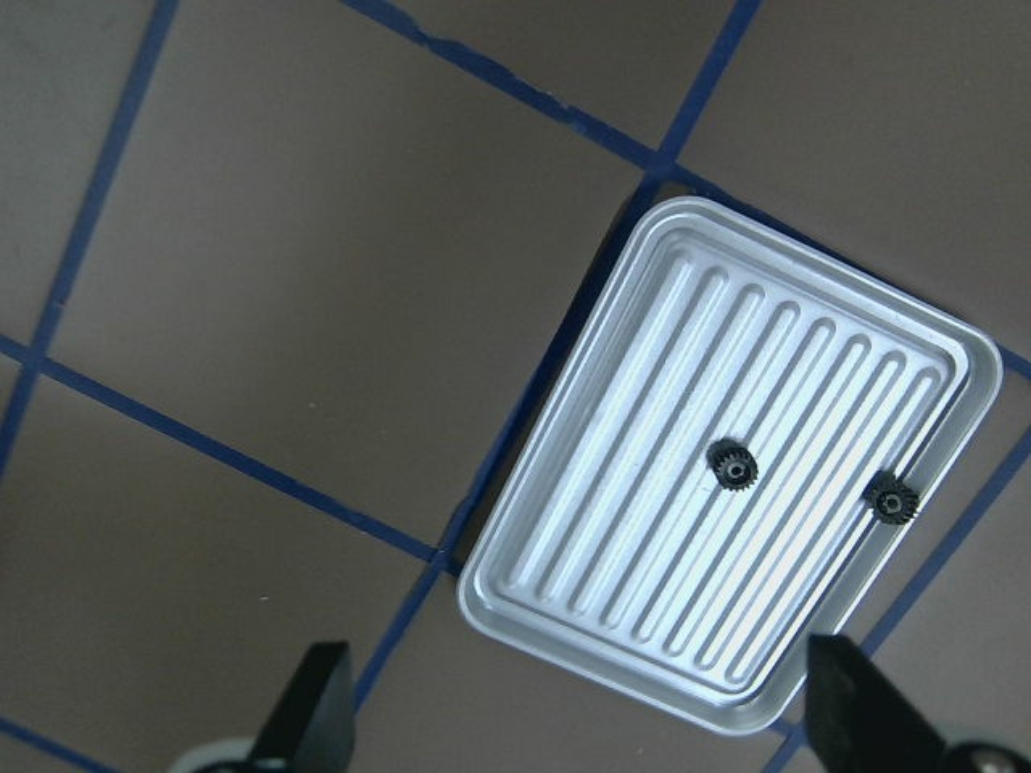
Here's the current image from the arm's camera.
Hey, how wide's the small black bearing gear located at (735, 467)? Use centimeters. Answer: 2.1 centimeters
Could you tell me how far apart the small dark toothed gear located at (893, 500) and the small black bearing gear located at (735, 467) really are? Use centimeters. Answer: 8.2 centimeters
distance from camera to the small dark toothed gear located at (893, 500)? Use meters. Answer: 0.389 meters
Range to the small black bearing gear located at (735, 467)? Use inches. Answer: 15.5 inches
